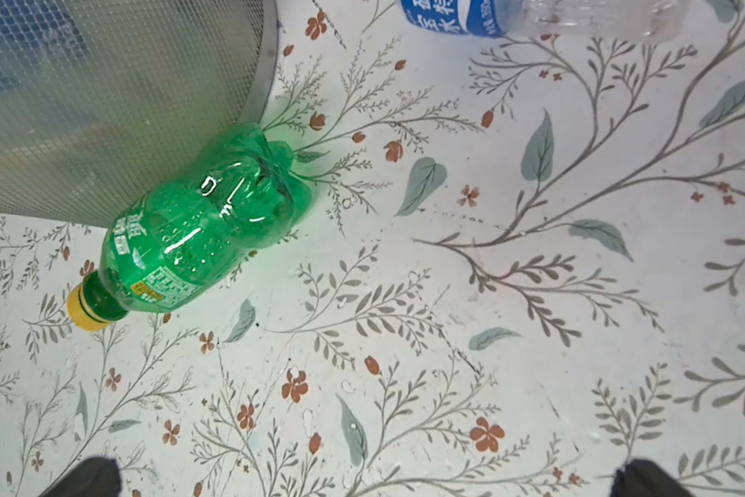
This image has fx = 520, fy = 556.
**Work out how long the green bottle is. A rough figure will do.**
~16 centimeters

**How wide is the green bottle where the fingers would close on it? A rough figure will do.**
~6 centimeters

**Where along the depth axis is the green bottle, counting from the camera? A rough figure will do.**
~26 centimeters

